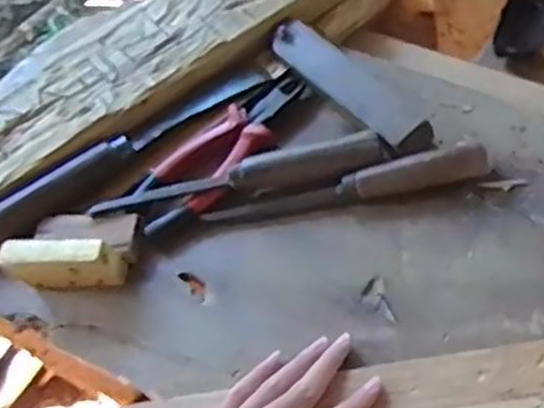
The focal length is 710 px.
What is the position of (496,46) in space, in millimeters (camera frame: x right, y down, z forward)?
(241, -173, 749)

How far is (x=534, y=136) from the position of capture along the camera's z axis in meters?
0.577

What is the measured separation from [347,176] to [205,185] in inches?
4.73

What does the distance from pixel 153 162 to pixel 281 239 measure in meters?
0.143

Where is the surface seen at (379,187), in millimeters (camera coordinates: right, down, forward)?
(88, -13, 582)

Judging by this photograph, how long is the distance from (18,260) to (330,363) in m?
0.259

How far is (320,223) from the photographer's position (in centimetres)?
59.2

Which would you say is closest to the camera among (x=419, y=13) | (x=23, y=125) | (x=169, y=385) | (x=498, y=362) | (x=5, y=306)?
(x=498, y=362)

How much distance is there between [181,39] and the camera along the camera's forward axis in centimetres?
71.3

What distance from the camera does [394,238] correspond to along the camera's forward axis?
56.2cm

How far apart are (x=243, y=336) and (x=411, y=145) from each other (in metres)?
0.201

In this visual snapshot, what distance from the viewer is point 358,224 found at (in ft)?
1.904

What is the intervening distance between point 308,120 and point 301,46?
79 millimetres

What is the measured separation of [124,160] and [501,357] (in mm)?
375

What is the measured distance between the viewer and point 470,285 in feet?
1.711

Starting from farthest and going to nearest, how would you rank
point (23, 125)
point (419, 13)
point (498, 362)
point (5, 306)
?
point (419, 13), point (23, 125), point (5, 306), point (498, 362)

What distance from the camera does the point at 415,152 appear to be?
1.901 feet

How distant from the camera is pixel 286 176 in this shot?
0.609 m

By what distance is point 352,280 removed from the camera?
555 mm

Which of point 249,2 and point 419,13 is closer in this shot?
point 249,2

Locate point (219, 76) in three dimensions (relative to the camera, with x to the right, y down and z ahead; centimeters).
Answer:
(-4.3, -11.6, 69.5)

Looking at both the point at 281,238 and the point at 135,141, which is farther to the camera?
the point at 135,141

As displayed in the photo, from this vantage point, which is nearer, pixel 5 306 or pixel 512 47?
pixel 5 306
